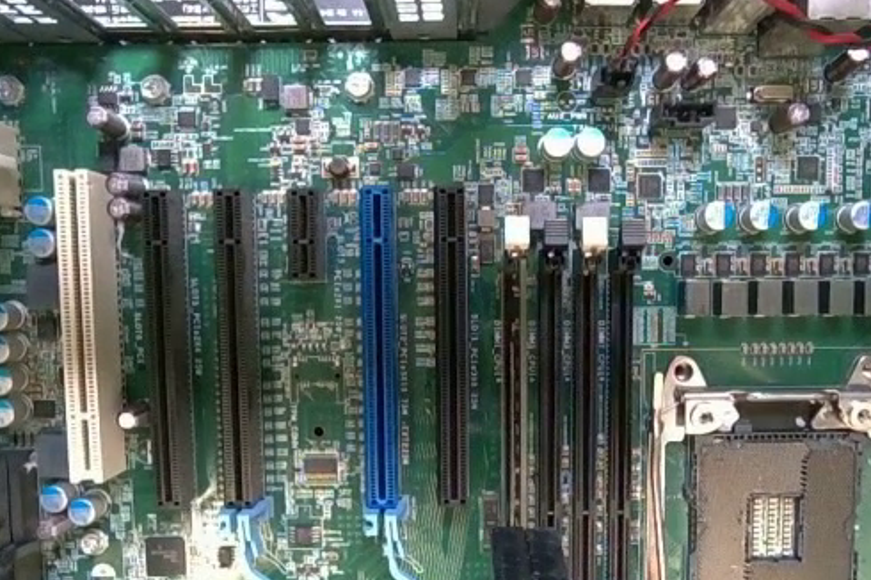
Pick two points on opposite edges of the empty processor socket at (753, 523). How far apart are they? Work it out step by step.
Real size ≈ 4.8 cm
Endpoints: (694, 521), (852, 528)
Size in the image = √((852 - 694)² + (528 - 521)²) = 158 px
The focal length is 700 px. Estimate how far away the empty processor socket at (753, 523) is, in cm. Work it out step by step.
Distance = focal length · real size / size in the image = 700 · 4.8 / 158 = 21.3 cm
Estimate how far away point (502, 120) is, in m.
0.199
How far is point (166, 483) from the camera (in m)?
0.197
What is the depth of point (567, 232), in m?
0.186
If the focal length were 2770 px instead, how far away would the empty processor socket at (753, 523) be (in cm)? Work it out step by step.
Distance = focal length · real size / size in the image = 2770 · 4.8 / 158 = 84.2 cm
